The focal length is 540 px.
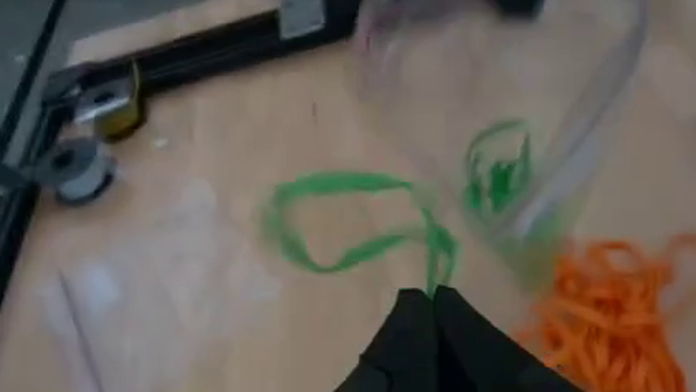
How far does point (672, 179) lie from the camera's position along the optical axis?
1.281 feet

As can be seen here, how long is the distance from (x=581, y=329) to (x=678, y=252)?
10.5 cm

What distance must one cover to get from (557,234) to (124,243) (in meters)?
0.378

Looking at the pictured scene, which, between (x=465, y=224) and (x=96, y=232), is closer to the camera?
(x=465, y=224)

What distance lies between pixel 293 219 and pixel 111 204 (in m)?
0.201

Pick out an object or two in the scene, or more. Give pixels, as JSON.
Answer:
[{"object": "green rubber band", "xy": [346, 224]}]

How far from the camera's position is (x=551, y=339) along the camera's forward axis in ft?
1.072

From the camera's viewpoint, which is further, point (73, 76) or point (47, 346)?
point (73, 76)

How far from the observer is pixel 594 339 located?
12.07 inches

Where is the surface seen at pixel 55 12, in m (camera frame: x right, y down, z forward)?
(-1.348, -0.846, 2.607)

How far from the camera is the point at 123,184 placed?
559 mm

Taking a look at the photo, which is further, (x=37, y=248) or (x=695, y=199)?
(x=37, y=248)

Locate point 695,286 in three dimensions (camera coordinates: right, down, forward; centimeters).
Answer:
(23.0, 6.0, 33.3)

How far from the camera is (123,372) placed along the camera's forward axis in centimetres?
41.2

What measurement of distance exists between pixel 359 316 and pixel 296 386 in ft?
0.213

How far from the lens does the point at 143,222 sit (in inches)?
20.26

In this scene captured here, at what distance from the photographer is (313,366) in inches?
14.69

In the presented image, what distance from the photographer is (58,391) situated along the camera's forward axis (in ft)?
1.373
